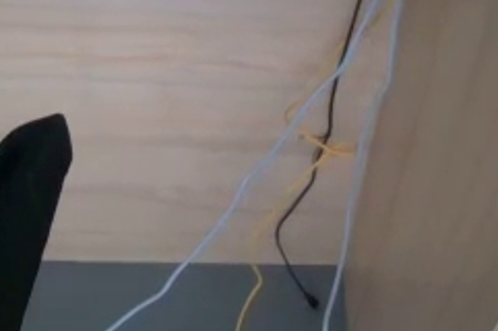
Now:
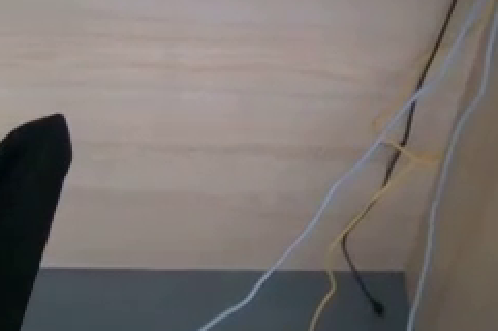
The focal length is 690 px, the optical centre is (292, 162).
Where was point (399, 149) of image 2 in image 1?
[317, 141]
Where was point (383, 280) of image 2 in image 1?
[316, 273]
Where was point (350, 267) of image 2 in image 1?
[283, 261]
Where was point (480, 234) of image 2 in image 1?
[390, 227]
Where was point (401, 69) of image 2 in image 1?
[316, 59]
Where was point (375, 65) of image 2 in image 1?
[288, 55]
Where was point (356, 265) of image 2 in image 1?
[289, 259]
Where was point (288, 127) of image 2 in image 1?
[208, 118]
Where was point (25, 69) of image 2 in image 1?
out of view
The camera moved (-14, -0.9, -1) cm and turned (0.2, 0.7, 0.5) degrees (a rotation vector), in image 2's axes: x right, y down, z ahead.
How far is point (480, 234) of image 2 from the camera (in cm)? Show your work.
Match in image 1: (390, 227)
Lens distortion: small
Corrected for the turn = (390, 227) rotated by (-0.2, -0.7, -0.5) degrees = (382, 229)
Disparity in x = 382 − 480 = -98 px
Pixels from centre = 382 − 292 = 90 px
Depth = (focal length × move right − pixels from centre × move ahead) ÷ disparity = (690 × (-14) − 90 × (-1)) ÷ (-98) = (-9660 − (-90)) ÷ (-98) = -9570 ÷ (-98) = 97.7 cm
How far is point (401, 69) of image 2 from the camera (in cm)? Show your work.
Match in image 1: (316, 59)
Lens distortion: small
Corrected for the turn = (316, 59) rotated by (-0.2, -0.7, -0.5) degrees = (307, 61)
Disparity in x = 307 − 401 = -94 px
Pixels from centre = 307 − 292 = 15 px
Depth = (focal length × move right − pixels from centre × move ahead) ÷ disparity = (690 × (-14) − 15 × (-1)) ÷ (-94) = (-9660 − (-15)) ÷ (-94) = -9645 ÷ (-94) = 102.6 cm
